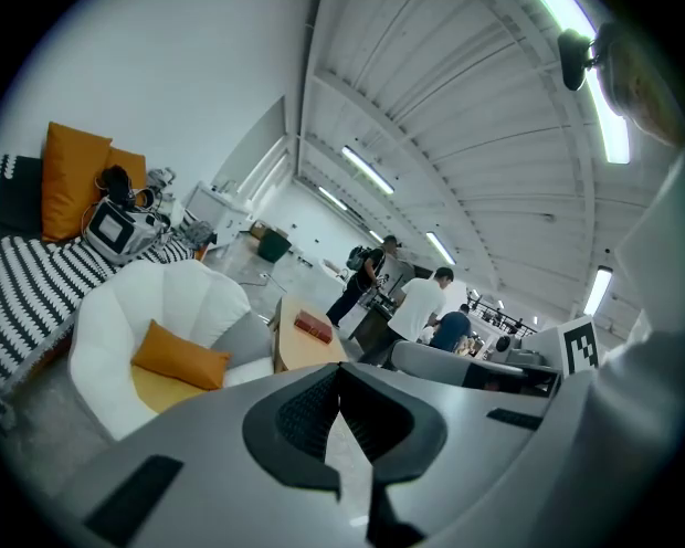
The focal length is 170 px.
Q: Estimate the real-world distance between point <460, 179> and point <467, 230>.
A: ~0.95 m
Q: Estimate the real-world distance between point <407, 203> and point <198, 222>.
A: ~3.82 m
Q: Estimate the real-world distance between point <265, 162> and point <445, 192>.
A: ~3.53 m
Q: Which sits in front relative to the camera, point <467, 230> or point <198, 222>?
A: point <198, 222>
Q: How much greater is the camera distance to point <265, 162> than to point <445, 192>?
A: ~0.83 m
